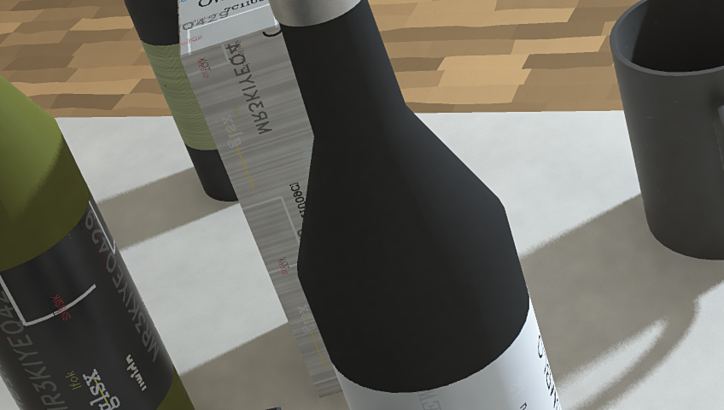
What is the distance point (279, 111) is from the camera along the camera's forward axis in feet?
2.111

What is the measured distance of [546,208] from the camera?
0.812 m

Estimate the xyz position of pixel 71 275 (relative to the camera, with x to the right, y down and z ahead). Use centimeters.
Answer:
(-12.9, 3.1, 64.9)

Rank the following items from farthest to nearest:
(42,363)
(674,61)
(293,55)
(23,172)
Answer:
(674,61), (42,363), (23,172), (293,55)

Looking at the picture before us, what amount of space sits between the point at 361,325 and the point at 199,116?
1.329ft

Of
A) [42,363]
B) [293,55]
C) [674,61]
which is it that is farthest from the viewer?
[674,61]

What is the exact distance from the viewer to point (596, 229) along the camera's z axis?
2.576ft

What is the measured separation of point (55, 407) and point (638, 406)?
0.887ft

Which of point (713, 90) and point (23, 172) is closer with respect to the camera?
point (23, 172)

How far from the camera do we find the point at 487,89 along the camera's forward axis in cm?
215.0

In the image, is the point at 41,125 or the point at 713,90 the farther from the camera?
the point at 713,90

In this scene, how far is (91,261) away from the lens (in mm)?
658

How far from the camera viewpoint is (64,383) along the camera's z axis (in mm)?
673

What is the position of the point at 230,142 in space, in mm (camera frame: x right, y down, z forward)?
(-58, -28, 649)

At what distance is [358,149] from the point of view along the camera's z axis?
46.8cm

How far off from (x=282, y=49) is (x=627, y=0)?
5.547ft

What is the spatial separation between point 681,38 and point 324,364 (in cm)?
24.9

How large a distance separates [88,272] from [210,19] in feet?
0.413

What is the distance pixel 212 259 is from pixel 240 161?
217mm

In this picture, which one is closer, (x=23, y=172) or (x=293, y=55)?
(x=293, y=55)

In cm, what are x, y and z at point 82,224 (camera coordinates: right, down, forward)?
(-12.5, 0.9, 65.1)

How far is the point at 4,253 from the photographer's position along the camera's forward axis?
0.630 meters

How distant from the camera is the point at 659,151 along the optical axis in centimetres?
71.4
